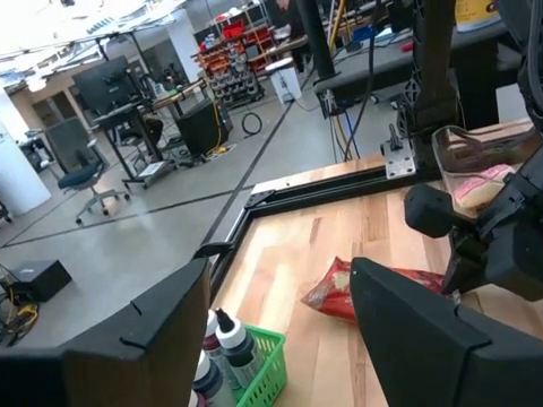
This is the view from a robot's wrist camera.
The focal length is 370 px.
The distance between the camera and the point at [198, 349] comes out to 90 mm.
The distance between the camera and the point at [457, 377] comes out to 63 mm.
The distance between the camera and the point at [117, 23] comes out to 5156 mm.
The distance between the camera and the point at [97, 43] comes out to 5129 mm.
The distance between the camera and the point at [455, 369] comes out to 63 mm.
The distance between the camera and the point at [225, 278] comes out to 617 mm.
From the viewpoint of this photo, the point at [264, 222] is 746 mm away.
